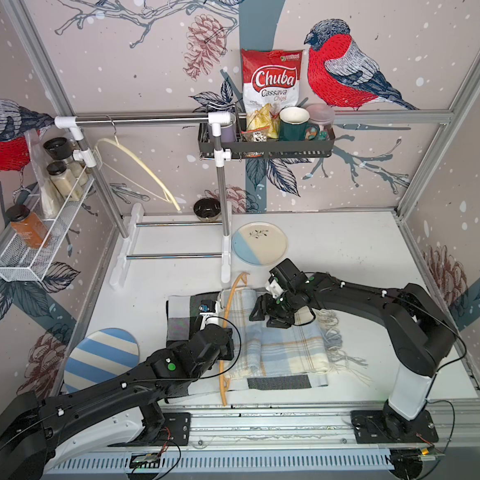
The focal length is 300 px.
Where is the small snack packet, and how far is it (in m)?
(255, 134), 0.859 m
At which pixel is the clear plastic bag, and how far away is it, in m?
(52, 207), 0.724 m
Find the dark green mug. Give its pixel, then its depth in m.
(296, 124), 0.807 m
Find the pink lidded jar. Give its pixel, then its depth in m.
(322, 115), 0.858 m
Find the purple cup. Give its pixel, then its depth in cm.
(229, 133), 83.3 cm
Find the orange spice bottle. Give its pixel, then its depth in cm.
(30, 227), 68.0 cm
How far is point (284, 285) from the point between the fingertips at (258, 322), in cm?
18.6
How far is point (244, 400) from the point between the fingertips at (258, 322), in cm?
20.6
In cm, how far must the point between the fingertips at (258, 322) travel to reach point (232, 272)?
22.0
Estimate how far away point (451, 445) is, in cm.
71.2
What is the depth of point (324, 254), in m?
1.104
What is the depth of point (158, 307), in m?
0.971
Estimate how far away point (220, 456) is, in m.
0.714
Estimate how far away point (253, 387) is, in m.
0.795
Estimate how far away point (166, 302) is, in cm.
97.3
